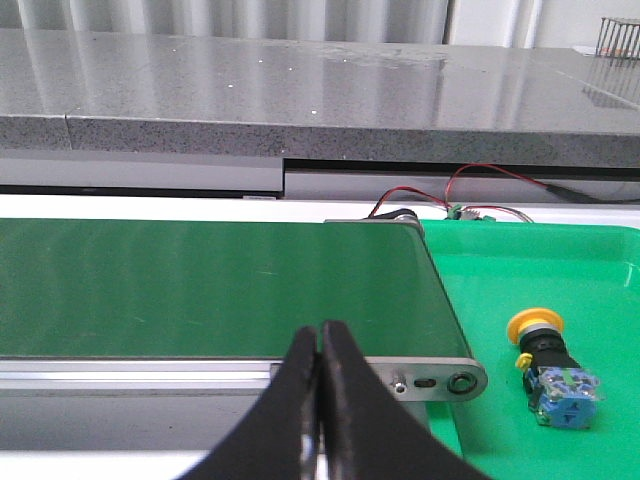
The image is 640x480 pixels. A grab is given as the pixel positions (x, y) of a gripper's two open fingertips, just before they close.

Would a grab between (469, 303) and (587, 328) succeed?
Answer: No

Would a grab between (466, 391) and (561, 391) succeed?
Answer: No

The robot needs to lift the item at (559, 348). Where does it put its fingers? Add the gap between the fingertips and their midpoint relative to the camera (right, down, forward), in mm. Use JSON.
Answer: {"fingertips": [[470, 330], [596, 353]], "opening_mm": 86, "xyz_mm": [158, 83, 363]}

